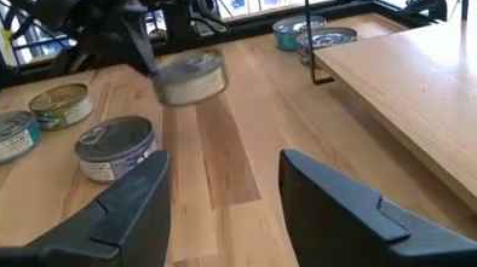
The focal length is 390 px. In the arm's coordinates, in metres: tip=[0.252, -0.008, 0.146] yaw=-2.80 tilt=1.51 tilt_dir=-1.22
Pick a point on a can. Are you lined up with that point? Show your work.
Can: pixel (1, 139)
Where the gripper would land if lowered straight down: below the picture
Error right in the picture: about -0.273 m
Error up in the picture: about 0.326 m
Picture right, in the arm's axes = (cos(yaw), sin(yaw)) = (cos(-2.80), sin(-2.80)) = (-0.942, -0.335)
Picture up, in the arm's axes = (-sin(yaw), cos(yaw)) = (0.335, -0.942)
Move = error right * picture right + error up * picture up = -0.273 * (-0.942, -0.335) + 0.326 * (0.335, -0.942) = (0.366, -0.216) m
New position = tip + move = (0.252, -0.008) + (0.366, -0.216) = (0.618, -0.224) m
Distance to move = sqrt(0.366^2 + (-0.216)^2) = 0.425 m
Lined up (within 0.02 m)? 0.425 >= 0.02, so no
